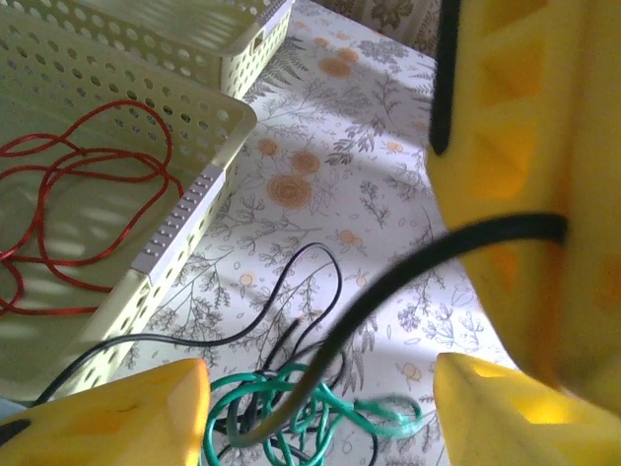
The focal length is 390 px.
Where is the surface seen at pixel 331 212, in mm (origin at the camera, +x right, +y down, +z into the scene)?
(19, -18, 336)

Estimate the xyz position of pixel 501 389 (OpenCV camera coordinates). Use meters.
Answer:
(0.036, 0.030, 0.071)

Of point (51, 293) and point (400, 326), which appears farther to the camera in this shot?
point (400, 326)

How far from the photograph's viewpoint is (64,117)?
0.322 metres

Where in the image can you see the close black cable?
(389, 281)

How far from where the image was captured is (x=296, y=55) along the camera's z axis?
0.467m

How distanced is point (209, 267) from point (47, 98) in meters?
0.201

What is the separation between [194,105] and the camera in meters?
0.276

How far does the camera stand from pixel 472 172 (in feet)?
0.186

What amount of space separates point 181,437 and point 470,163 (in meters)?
0.076

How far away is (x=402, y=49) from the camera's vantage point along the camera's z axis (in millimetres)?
535

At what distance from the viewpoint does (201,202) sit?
0.211 metres

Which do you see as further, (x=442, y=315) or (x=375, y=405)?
(x=442, y=315)

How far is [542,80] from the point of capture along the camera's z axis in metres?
0.047

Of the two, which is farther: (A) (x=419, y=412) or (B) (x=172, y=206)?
(B) (x=172, y=206)

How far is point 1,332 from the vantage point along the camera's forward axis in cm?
22.3

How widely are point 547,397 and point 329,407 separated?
0.175m

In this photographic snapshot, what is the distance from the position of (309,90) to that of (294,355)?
300 millimetres
